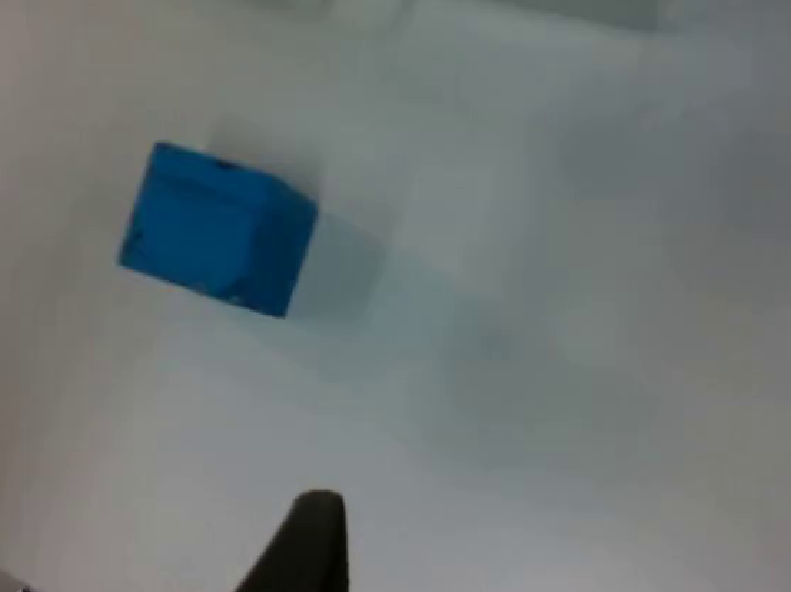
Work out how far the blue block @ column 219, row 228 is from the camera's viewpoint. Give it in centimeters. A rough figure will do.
31 cm.
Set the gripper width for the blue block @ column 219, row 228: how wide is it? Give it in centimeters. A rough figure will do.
5 cm.
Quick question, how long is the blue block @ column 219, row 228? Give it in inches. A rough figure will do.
3 in.
